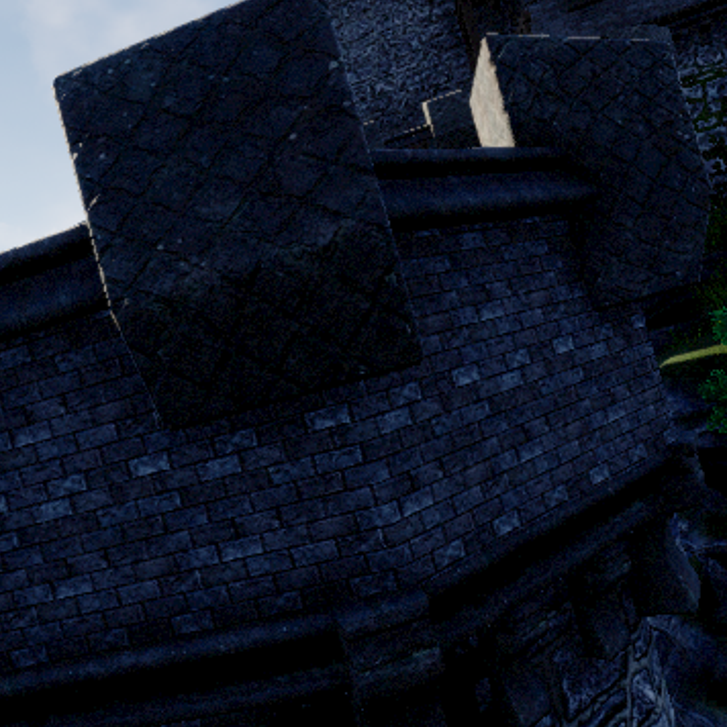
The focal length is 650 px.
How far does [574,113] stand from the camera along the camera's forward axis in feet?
17.2

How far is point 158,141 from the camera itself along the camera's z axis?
300cm

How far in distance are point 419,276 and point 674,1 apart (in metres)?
26.0

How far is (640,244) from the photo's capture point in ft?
17.1

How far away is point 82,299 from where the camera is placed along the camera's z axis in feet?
11.7

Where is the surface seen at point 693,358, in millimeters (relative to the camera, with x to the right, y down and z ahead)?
(6554, -66, 14045)

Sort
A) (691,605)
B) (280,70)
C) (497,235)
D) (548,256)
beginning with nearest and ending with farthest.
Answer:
(280,70) → (497,235) → (548,256) → (691,605)

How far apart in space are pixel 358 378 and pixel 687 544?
13.6 meters

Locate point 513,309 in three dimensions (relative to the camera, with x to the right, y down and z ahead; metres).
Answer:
(1.00, -0.36, 4.65)

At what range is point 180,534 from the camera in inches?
147

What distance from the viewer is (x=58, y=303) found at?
3574mm

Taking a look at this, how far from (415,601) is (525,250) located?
264 cm

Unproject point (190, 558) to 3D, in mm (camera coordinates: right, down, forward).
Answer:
(-1024, 1153, 3718)

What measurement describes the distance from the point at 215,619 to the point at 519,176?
3622 millimetres

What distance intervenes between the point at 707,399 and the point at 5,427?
5.85 metres

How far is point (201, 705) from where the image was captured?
12.2ft

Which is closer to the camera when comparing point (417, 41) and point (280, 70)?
point (280, 70)

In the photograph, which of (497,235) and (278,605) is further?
(497,235)

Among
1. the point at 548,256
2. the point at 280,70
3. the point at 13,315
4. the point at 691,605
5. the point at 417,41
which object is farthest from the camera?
the point at 417,41

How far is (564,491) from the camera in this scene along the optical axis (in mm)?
4633

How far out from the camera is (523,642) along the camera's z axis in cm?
429

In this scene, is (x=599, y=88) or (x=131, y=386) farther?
(x=599, y=88)

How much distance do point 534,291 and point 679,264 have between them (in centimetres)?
120
